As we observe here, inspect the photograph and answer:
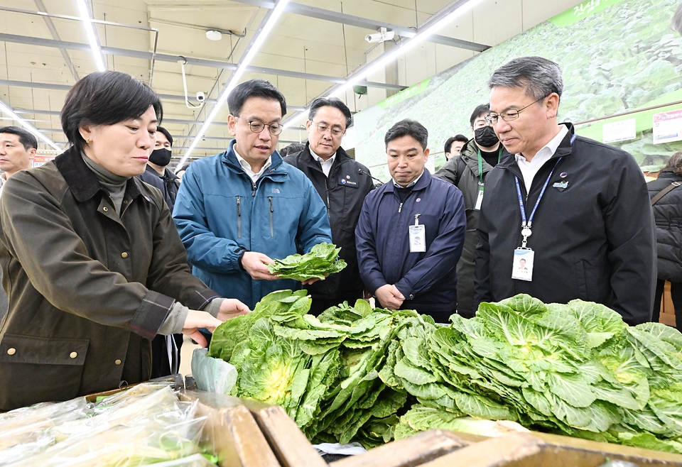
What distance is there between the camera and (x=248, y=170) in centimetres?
213

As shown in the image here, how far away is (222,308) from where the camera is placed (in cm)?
144

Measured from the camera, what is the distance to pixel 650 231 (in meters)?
1.68

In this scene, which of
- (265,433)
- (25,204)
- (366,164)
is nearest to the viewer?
(265,433)

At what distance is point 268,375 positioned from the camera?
1.15 metres

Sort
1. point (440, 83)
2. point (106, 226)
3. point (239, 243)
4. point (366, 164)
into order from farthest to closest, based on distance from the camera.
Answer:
point (366, 164) > point (440, 83) > point (239, 243) > point (106, 226)

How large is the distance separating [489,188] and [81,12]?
18.8ft

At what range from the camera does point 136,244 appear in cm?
143

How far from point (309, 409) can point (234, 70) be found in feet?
26.3

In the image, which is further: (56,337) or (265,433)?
(56,337)

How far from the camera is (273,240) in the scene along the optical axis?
204cm

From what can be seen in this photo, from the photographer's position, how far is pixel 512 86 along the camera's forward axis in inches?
73.0

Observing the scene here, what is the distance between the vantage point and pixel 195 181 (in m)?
2.05

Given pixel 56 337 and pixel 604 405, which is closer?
pixel 604 405

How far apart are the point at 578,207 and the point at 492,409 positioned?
1233 millimetres

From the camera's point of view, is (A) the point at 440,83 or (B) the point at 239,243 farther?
(A) the point at 440,83

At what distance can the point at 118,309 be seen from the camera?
113cm

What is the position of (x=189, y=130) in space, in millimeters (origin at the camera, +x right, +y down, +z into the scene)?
(-7090, -4832, 17750)

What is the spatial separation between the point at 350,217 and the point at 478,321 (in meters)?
1.84

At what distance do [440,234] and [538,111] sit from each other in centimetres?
96

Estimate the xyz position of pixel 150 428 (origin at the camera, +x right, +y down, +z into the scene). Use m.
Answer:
(-0.42, 0.43, 0.84)

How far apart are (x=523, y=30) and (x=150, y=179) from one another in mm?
6163

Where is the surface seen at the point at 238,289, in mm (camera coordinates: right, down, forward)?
(-538, 292, 1989)
